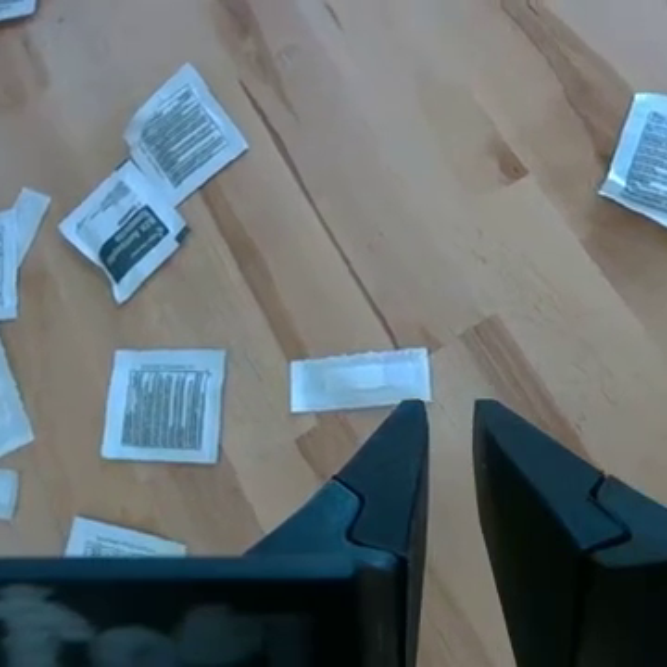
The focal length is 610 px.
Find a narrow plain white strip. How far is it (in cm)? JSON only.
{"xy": [358, 378], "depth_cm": 25.5}
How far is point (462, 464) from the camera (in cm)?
24.0
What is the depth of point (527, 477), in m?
0.077
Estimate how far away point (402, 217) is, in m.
0.264
